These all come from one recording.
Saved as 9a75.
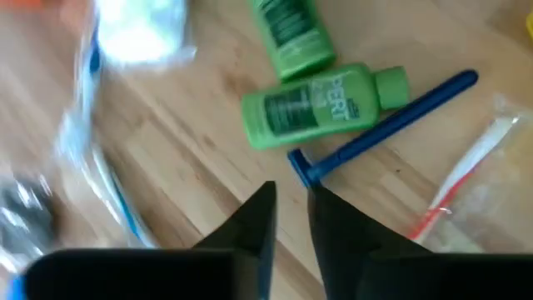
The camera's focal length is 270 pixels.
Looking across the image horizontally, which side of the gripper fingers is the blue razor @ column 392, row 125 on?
right
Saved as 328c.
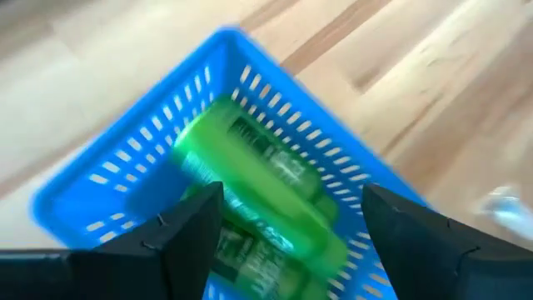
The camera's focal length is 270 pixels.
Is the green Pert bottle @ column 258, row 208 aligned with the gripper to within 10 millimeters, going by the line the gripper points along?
no
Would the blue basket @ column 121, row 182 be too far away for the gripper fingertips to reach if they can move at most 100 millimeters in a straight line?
no
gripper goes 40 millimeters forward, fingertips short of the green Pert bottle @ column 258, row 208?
no
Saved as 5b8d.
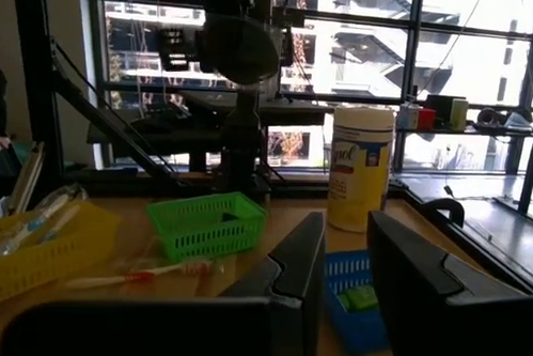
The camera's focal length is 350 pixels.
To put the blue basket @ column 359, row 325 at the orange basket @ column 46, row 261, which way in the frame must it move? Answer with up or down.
up
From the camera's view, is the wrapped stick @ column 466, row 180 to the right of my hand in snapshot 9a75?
yes
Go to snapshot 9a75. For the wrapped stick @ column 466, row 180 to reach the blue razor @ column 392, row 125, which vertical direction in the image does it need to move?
up
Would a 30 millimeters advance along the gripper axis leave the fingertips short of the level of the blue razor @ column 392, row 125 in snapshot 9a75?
yes
